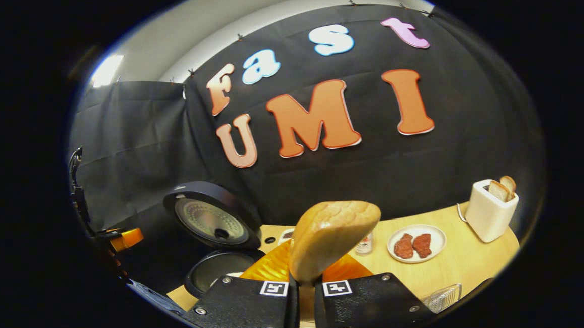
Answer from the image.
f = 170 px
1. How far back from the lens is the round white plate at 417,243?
326 millimetres.
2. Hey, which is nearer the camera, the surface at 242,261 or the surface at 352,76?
The surface at 242,261.
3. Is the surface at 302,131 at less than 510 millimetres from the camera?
No.
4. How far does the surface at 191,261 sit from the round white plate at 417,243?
1417 millimetres.
